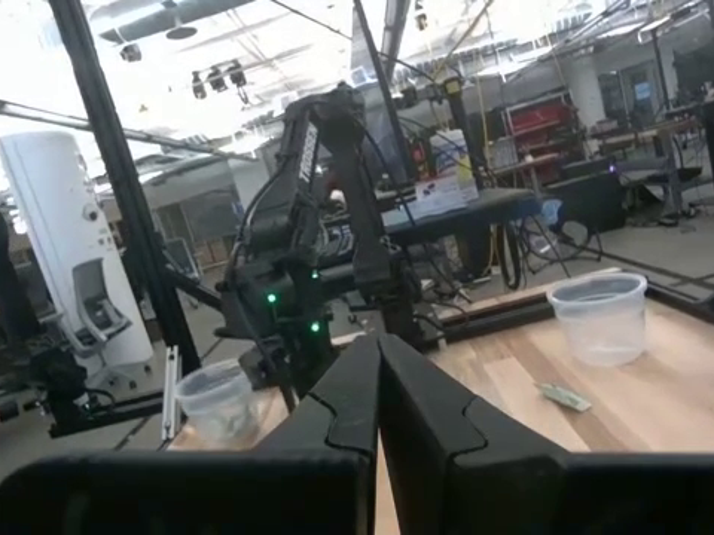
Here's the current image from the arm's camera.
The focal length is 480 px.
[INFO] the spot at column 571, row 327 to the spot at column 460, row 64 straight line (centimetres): 434
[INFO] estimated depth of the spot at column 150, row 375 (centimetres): 356
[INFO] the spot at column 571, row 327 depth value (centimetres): 59
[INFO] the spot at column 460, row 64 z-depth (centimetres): 443
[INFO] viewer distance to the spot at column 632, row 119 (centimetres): 424
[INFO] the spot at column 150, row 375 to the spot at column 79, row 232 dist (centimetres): 118
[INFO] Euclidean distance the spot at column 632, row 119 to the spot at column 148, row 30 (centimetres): 396
